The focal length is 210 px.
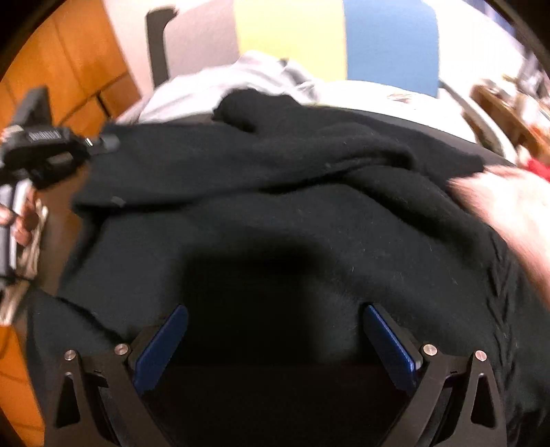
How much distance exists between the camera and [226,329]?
0.344ft

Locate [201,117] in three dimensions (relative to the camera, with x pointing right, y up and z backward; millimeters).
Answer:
(-134, 225, -325)

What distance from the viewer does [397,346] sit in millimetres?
67

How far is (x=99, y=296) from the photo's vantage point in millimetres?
113

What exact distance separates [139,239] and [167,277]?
0.048m

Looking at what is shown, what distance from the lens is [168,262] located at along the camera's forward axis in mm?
130

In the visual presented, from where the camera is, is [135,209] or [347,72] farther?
[347,72]

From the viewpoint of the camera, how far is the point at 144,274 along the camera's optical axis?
12.6 cm

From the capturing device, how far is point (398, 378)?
0.061 metres

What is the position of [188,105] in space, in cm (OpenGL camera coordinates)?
(-26.8, 41.7, -51.8)

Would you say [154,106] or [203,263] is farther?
[154,106]

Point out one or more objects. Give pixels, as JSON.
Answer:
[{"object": "black knit sweater", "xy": [292, 213]}, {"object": "pink garment", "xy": [509, 206]}]

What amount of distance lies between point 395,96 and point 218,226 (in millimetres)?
630

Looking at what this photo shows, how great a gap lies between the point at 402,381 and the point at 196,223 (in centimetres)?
15.4

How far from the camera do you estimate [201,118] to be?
1.053 feet

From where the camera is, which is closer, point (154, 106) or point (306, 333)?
point (306, 333)

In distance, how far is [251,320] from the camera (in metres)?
0.107

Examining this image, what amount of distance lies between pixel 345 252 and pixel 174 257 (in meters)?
0.112
